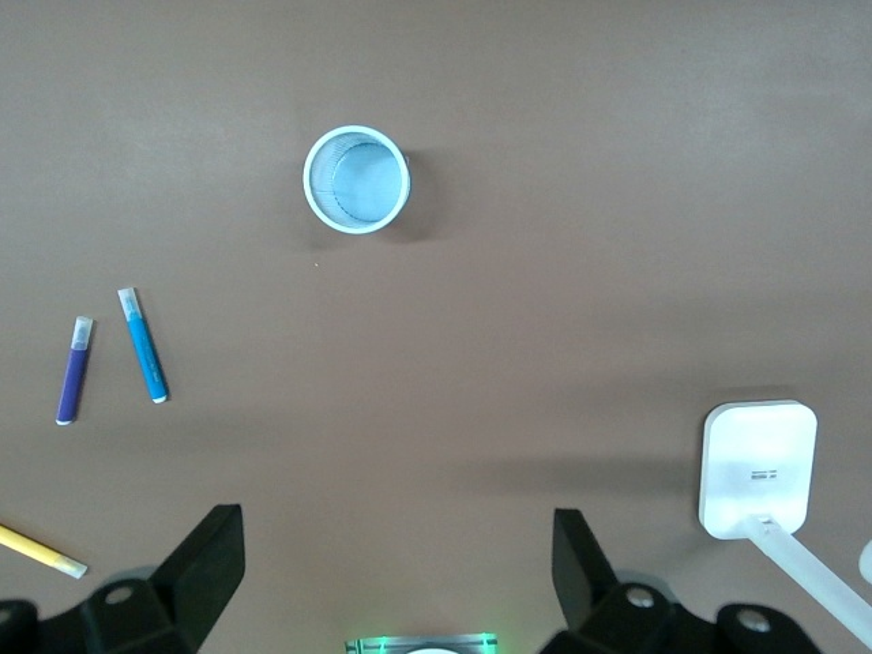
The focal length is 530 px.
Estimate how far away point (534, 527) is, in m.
0.631
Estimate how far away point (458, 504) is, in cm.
62.6
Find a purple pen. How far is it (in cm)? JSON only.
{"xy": [74, 375], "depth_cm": 59.0}
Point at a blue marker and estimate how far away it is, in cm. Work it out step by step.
Pixel: (138, 326)
Edge pixels: (126, 289), (161, 401)
Size in the image = sqrt((161 - 126)^2 + (401 - 289)^2) = 117 px
Actual size: about 13.0 cm
Depth = focal length * actual size / size in the image = 530 * 13.0 / 117 = 58.9 cm
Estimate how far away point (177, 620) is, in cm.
11.3
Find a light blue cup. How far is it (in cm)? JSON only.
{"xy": [356, 170], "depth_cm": 53.4}
